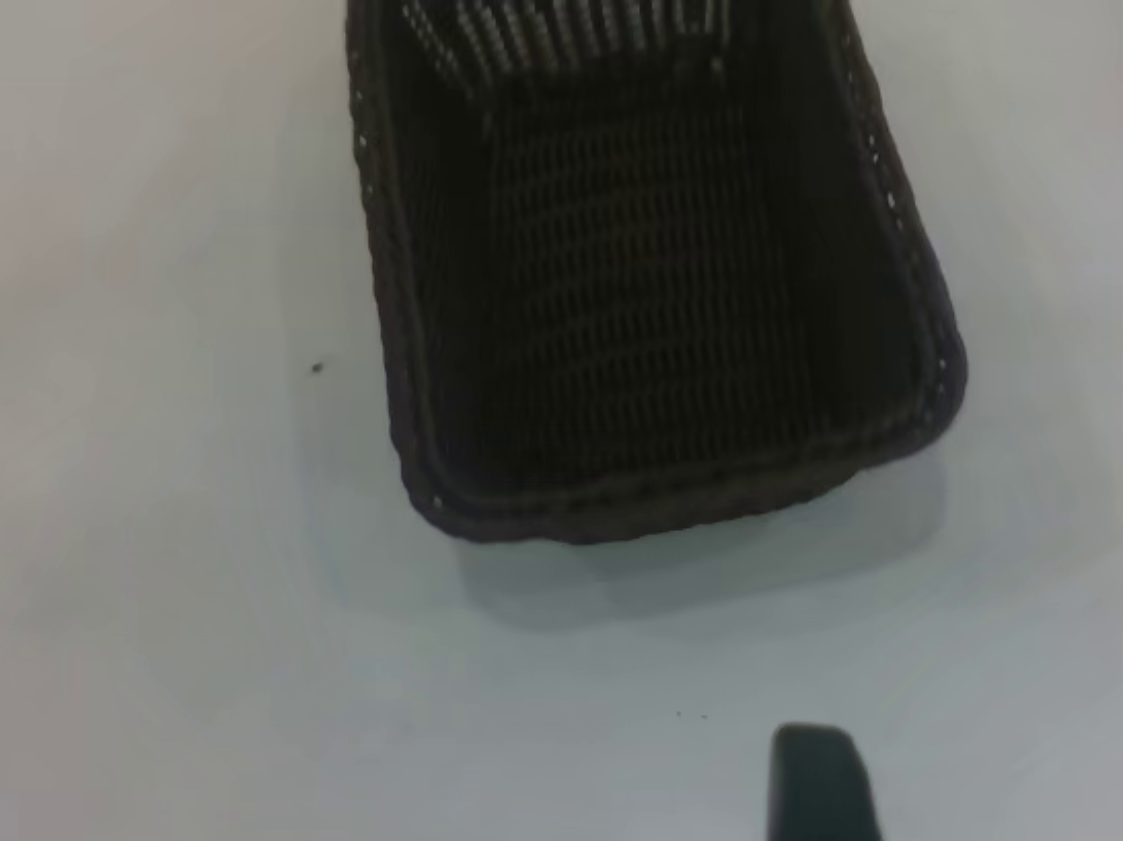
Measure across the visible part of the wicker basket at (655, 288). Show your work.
Real size ≈ 19.6 cm
Edges: (373, 285), (915, 213)
Size in the image = sqrt((915 - 373)^2 + (285 - 213)^2) = 547 px
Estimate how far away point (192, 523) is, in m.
0.532
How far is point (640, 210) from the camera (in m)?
0.575
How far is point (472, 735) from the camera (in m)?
0.483
